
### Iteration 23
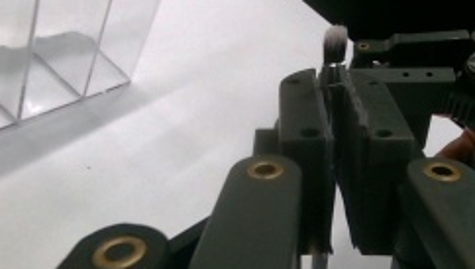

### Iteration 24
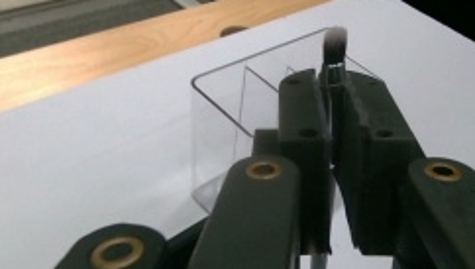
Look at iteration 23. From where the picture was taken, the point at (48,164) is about 24.1cm away.

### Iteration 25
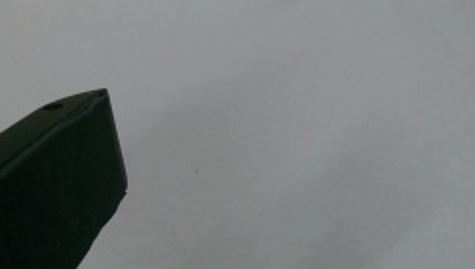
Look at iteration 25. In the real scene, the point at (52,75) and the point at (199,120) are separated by 8.3cm, point to point.
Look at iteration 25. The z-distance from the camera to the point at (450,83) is 20.7cm.
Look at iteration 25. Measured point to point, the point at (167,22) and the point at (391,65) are 12.6cm apart.
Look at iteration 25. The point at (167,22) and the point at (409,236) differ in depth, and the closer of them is the point at (409,236).
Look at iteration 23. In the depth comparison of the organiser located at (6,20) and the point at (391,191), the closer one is the point at (391,191).
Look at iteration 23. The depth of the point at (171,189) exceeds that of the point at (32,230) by 4.8cm.
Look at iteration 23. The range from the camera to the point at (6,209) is 21.5cm.
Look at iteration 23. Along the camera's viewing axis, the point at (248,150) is 31.2cm out.
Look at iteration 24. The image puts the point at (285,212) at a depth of 6.7cm.
